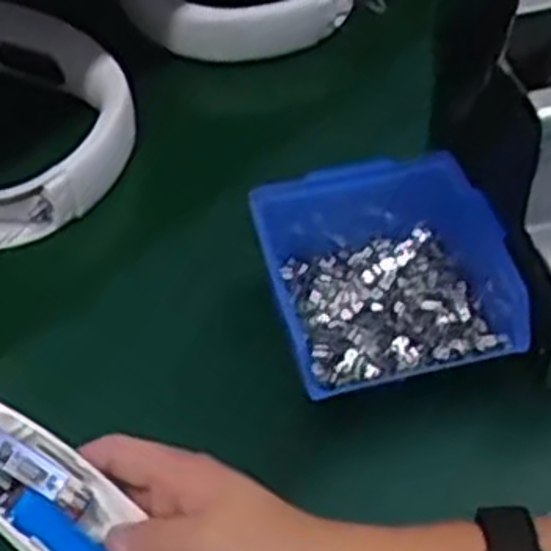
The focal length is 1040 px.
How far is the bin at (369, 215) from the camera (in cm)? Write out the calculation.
Edges: (272, 294), (505, 238)
Physical span ≈ 13.5 cm
Span in pixels = sqrt((505 - 272)^2 + (294 - 238)^2) = 240 px
Distance = focal length * physical span / span in pixels = 1040 * 13.5 / 240 = 58.5 cm
